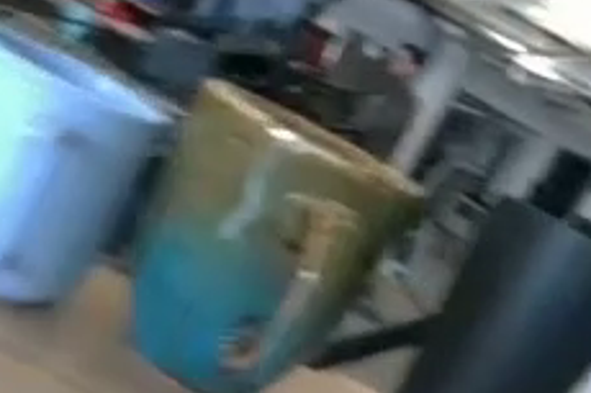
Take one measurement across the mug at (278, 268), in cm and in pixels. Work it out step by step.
True size ≈ 9.0 cm
Endpoints: (156, 207), (351, 305)
Size in pixels = √((351 - 156)² + (305 - 207)²) = 218 px
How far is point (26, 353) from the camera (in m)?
0.313
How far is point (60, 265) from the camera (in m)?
0.336
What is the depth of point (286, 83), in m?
0.574
